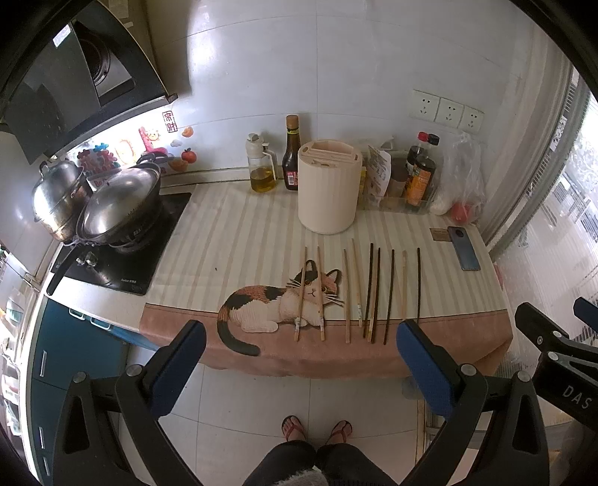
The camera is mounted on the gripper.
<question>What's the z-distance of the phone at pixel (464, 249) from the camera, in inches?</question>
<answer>20.1 inches.</answer>
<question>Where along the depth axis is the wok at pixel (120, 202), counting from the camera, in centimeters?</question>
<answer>45.3 centimeters.</answer>
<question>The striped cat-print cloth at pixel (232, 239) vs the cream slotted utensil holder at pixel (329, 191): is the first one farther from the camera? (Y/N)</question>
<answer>Y.</answer>
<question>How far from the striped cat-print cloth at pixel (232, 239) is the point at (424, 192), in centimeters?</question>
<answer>51.8 centimeters.</answer>
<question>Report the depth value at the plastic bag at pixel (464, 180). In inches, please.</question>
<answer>18.5 inches.</answer>
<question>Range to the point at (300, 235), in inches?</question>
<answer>21.8 inches.</answer>
